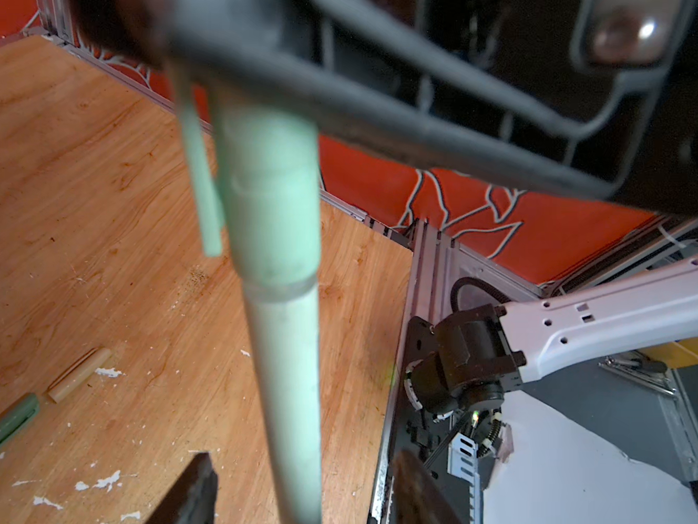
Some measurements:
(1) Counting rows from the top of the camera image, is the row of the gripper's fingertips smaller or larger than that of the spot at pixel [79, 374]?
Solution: The row number is larger for the gripper's fingertips.
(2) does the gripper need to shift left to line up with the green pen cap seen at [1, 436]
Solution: yes
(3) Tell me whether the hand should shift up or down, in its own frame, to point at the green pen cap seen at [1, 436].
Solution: Go down.
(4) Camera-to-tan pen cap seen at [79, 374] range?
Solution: Estimated at 327 mm.
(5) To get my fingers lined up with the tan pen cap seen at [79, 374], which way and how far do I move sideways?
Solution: Best guess: 202 mm to the left.
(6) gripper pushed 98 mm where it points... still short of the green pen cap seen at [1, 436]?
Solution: yes
